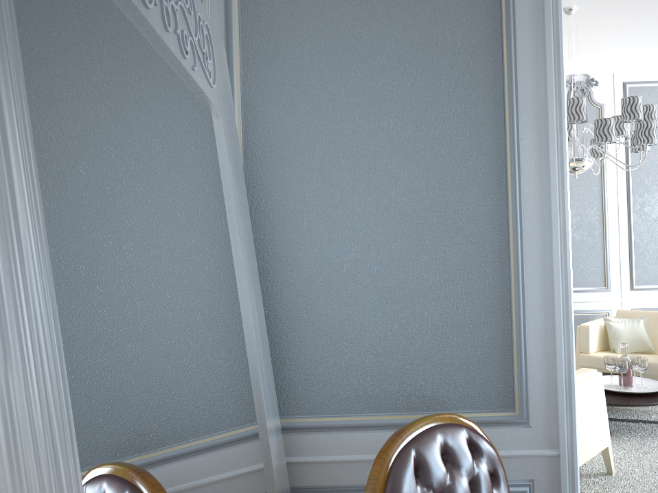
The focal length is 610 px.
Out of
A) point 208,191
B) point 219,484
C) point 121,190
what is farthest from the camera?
point 208,191

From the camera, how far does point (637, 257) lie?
540 centimetres

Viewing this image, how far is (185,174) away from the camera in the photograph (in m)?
0.95

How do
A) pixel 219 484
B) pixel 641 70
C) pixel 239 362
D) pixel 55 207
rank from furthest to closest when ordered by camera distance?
pixel 641 70, pixel 239 362, pixel 219 484, pixel 55 207

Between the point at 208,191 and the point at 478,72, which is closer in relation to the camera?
the point at 208,191

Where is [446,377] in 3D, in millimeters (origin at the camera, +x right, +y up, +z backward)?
(329, -367, -1726)

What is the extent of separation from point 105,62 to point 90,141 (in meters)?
0.12

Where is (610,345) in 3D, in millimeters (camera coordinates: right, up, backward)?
(2210, -779, -4842)

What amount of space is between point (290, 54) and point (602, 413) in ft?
8.28

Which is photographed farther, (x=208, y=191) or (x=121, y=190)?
(x=208, y=191)

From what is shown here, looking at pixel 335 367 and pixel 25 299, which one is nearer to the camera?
pixel 25 299

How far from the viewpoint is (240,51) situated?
5.61 ft

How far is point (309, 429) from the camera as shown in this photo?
172 centimetres

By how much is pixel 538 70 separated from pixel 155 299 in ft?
4.63

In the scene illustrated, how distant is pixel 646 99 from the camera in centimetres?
538

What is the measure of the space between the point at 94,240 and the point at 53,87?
131mm

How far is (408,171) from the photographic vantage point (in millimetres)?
1717

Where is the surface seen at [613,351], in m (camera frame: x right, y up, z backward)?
(2.23, -0.82, -4.82)

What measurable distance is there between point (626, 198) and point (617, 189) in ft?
0.37

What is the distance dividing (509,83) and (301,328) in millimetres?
904

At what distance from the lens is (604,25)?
4337 mm

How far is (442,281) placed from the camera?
1.72m

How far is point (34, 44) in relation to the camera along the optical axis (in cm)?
46
